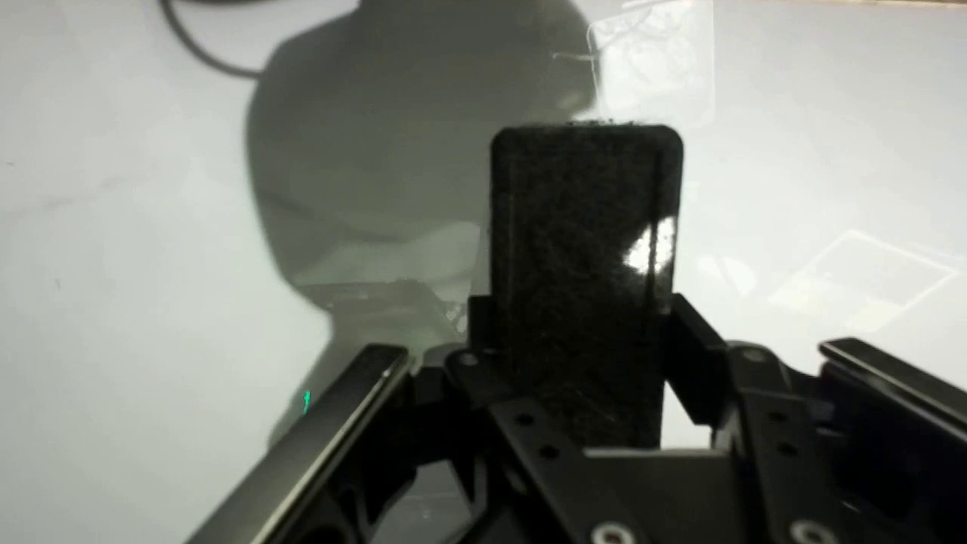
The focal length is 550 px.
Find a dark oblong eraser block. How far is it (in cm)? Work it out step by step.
Pixel: (585, 178)
Edges: (491, 284), (671, 286)
Size in pixels = sqrt((671 - 491)^2 + (286 - 284)^2) = 180 px
Actual size: about 4.9 cm
Distance from the camera = focal length * actual size / size in pixels = 550 * 4.9 / 180 = 15.0 cm
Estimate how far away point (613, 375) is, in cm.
15.3
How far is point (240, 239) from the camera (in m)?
0.33
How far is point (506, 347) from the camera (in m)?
0.15
